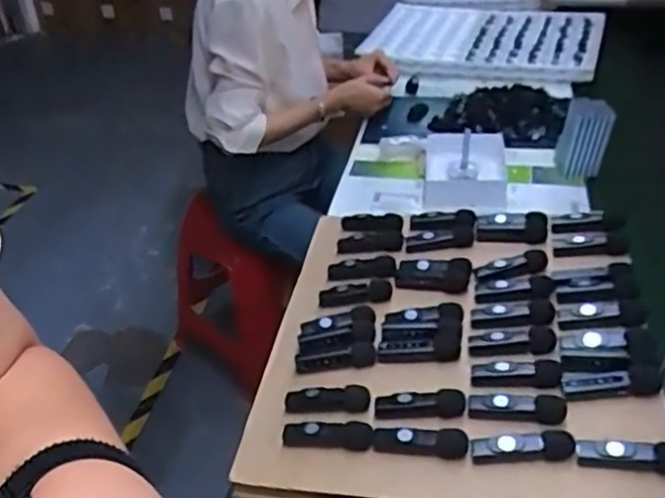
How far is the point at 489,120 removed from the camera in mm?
1308

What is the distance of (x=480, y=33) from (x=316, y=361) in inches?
50.20

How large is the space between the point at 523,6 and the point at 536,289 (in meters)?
1.368

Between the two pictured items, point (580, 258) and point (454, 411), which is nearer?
point (454, 411)

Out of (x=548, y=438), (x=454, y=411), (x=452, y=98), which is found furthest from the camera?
(x=452, y=98)

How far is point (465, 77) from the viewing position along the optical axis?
1495 millimetres

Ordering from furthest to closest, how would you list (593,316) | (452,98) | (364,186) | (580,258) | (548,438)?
(452,98) > (364,186) > (580,258) > (593,316) > (548,438)

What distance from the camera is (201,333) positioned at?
1796 millimetres

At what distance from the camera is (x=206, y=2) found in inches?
48.15

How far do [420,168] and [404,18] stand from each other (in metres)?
0.752

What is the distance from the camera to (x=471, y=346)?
53.8cm

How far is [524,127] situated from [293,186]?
46.9cm

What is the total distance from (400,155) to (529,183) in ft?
0.767

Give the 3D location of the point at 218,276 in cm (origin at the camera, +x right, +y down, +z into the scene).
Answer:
(-32.6, 7.8, 188.3)

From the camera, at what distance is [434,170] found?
120.9 centimetres

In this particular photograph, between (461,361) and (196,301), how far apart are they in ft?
4.964

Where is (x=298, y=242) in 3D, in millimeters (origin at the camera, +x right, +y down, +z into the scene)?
(-72, -13, 1381)

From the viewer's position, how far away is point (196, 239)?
161.3 cm

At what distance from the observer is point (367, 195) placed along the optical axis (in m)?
1.174

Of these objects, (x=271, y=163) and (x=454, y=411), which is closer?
(x=454, y=411)

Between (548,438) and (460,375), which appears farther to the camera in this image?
(460,375)

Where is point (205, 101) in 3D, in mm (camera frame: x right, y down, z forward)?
(-239, -277, 1254)

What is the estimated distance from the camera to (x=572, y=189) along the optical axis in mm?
1113
